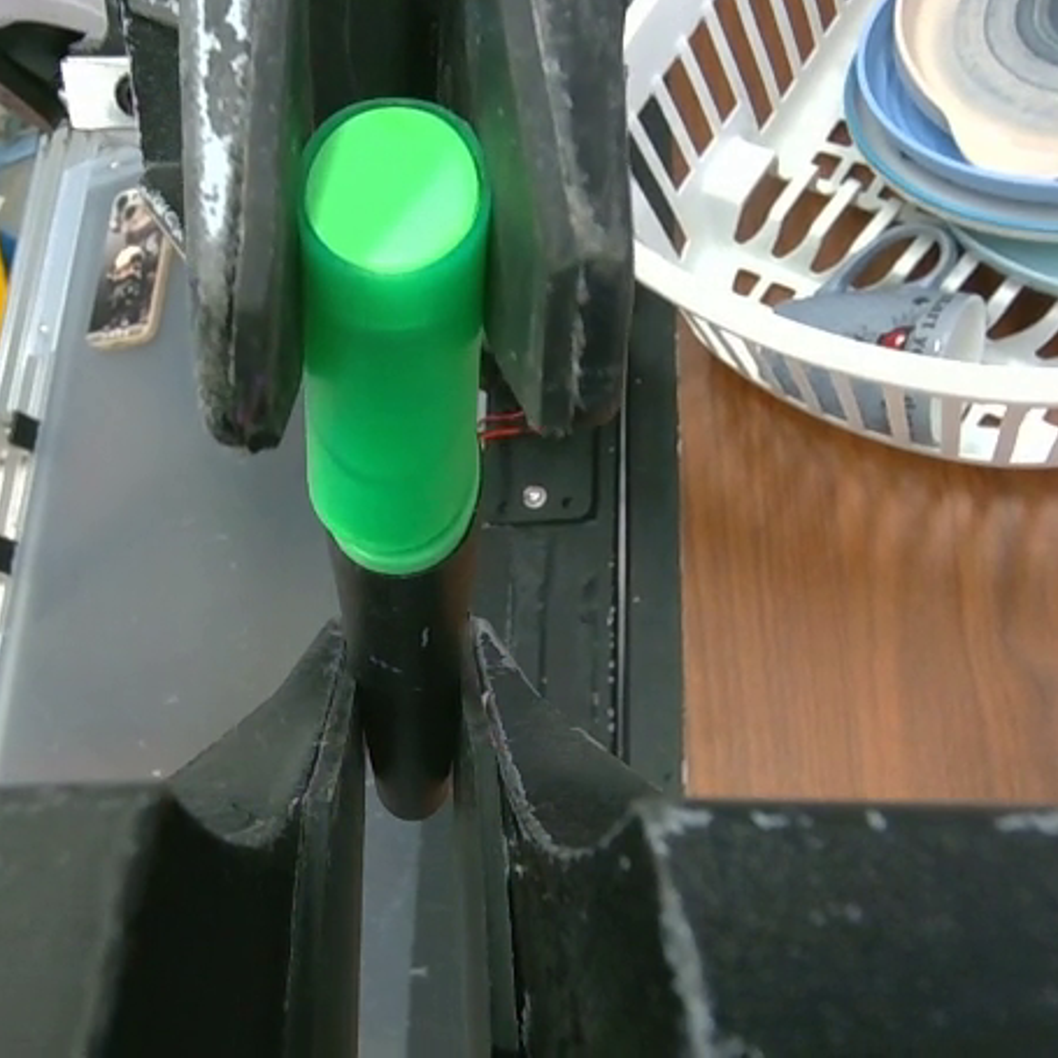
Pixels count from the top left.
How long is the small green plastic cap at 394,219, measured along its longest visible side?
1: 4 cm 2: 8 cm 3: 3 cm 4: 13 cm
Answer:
1
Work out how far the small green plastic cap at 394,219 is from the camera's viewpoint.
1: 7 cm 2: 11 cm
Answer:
1
